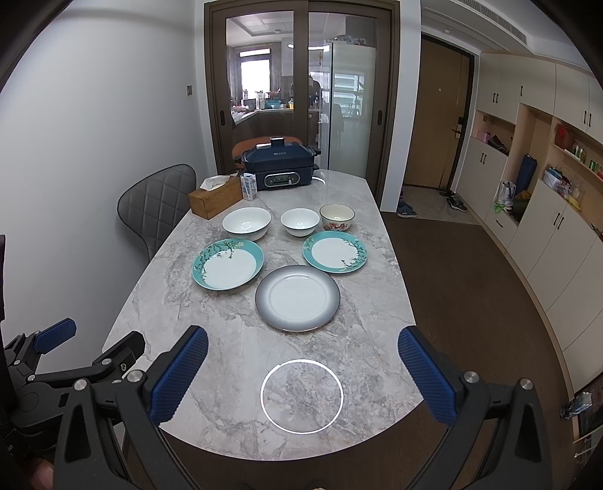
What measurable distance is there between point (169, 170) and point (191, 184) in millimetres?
155

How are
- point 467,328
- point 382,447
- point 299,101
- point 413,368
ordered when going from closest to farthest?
point 413,368, point 382,447, point 467,328, point 299,101

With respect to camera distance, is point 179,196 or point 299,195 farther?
point 179,196

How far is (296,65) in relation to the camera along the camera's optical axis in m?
1.43

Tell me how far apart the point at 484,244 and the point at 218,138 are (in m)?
3.08

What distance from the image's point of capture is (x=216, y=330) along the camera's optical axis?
509 mm

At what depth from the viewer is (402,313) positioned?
1.780ft

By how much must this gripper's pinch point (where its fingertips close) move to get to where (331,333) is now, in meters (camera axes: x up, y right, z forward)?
(-0.127, 0.067, 0.378)

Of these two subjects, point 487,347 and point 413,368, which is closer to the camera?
point 413,368

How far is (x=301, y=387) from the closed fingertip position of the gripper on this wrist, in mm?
355

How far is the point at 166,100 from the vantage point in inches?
43.66

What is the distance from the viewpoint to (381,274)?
64.4 cm

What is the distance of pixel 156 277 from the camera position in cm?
63.4

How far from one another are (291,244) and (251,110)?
1740 mm

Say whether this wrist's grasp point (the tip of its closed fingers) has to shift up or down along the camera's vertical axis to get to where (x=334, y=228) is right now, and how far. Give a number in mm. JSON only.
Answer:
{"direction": "up", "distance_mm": 146}

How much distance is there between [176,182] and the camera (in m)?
1.07

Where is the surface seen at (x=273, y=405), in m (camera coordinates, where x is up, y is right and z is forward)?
(-0.277, -0.055, 0.384)

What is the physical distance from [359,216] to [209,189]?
0.61 meters

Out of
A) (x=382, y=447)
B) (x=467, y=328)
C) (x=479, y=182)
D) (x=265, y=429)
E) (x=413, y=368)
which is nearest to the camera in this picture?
(x=413, y=368)

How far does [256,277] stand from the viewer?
2.095 feet

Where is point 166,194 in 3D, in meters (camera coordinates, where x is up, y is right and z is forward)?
(0.355, -0.718, 1.039)

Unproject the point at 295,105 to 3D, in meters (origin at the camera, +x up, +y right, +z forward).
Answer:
(1.359, -0.053, 1.682)

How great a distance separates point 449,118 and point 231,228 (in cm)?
344.9

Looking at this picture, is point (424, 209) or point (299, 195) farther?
point (424, 209)

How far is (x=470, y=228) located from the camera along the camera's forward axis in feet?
7.56

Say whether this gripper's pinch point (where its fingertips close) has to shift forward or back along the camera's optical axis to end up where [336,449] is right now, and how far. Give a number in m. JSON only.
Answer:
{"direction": "forward", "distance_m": 0.186}

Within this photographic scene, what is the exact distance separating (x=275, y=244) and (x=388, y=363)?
491mm
